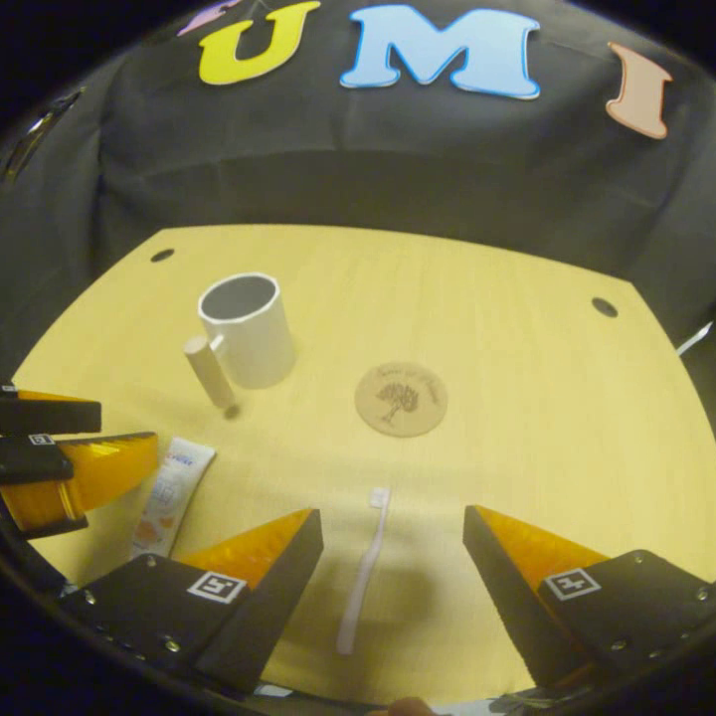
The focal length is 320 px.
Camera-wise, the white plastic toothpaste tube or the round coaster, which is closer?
The white plastic toothpaste tube
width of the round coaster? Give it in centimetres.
9.1 cm
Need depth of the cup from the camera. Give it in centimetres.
25.4 cm
